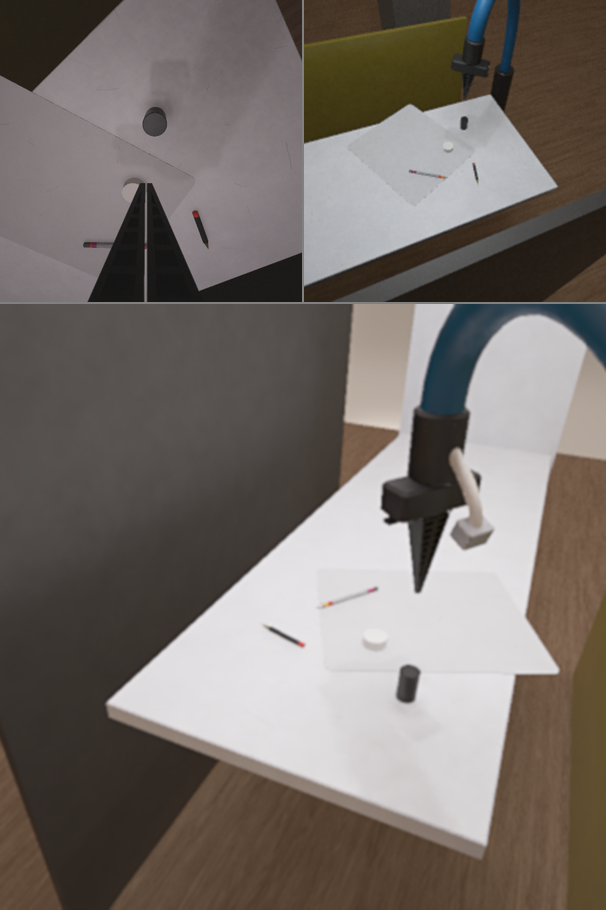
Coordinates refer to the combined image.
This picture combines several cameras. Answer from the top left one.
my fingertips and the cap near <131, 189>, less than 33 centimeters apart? Yes
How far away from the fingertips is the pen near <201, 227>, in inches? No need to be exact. 10 inches
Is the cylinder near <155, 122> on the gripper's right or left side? Right
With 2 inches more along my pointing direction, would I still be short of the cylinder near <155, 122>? Yes
